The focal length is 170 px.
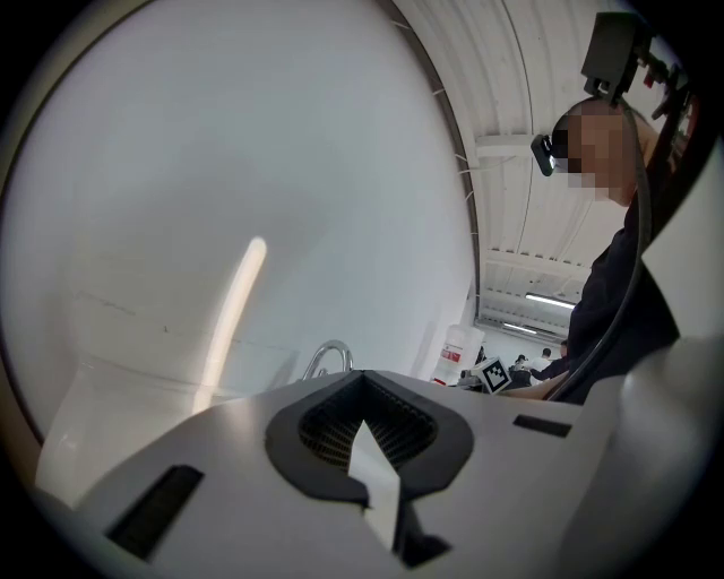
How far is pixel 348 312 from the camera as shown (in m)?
0.59

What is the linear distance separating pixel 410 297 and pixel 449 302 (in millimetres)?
1076

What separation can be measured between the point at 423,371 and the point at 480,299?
3888 millimetres

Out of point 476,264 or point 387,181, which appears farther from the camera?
point 476,264

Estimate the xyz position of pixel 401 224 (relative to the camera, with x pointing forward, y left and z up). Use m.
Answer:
(0.727, -0.176, 0.292)

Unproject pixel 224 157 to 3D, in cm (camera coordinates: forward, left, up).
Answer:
(22.8, 26.8, 25.8)

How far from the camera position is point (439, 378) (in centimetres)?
105.8

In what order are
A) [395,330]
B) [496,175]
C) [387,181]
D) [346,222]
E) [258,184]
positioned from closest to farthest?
[258,184]
[346,222]
[387,181]
[395,330]
[496,175]

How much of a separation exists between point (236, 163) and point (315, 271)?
1.034ft

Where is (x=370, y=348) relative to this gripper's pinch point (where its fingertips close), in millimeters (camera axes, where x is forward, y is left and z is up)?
(627, -31, -213)

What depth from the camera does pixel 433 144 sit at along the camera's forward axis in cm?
86.4

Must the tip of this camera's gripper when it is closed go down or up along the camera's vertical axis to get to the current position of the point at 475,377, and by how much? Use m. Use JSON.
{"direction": "down", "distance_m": 0.135}

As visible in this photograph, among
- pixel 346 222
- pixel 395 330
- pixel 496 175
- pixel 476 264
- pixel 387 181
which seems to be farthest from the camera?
pixel 476 264

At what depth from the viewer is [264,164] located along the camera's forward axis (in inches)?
11.43

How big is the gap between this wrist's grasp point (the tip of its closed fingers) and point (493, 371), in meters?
0.34

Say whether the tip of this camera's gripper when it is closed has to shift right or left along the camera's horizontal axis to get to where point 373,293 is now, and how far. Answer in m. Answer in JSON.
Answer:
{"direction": "right", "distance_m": 0.040}

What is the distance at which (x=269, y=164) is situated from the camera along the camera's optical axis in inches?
11.77

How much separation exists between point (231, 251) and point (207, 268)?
0.06m

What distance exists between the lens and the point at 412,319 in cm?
103.0

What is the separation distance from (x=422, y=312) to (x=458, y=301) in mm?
1430

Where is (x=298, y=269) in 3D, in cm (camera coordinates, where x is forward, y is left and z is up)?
(41.5, 16.1, 5.0)

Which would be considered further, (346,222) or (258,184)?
(346,222)

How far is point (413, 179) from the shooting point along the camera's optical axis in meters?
0.74

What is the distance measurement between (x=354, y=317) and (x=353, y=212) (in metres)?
0.36

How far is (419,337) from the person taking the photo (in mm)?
1208

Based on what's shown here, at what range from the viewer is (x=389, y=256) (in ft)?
2.31
